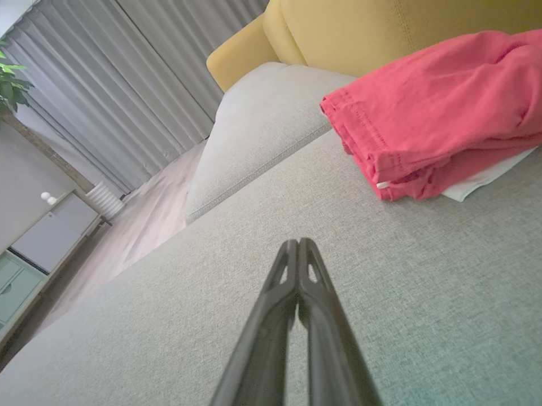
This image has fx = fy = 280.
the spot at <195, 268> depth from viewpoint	30.6 centimeters
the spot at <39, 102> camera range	335.8 centimeters
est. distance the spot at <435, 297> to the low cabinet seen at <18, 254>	264.3 centimeters
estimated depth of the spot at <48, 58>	318.6 centimeters
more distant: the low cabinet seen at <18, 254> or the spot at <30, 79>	the spot at <30, 79>
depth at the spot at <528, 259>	12.8 centimeters
